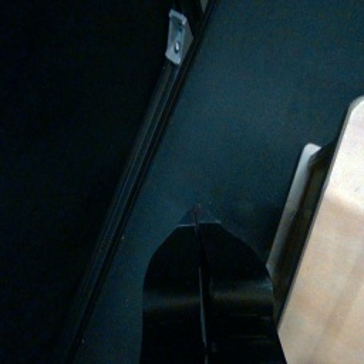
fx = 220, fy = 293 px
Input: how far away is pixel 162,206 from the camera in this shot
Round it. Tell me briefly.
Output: Around 12 inches.
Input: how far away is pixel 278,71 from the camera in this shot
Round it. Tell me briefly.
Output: Around 11 inches.
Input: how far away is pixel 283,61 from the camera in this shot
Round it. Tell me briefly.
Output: Around 11 inches.
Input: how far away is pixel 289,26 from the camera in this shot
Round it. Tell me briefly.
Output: Around 11 inches.
